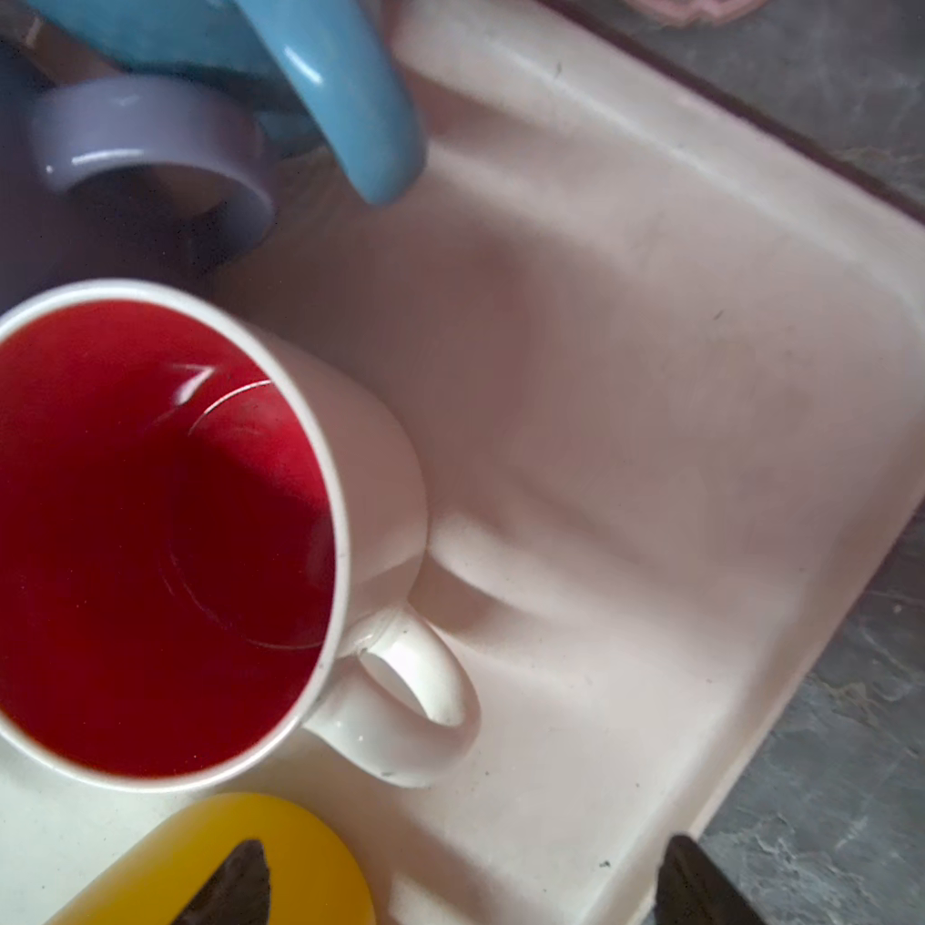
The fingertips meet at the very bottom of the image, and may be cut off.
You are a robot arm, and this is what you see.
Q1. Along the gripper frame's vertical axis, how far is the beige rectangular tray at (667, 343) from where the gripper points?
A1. 5.6 centimeters up

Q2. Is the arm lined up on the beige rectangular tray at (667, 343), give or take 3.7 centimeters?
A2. no

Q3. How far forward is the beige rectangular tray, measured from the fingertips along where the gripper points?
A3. 11.2 centimeters

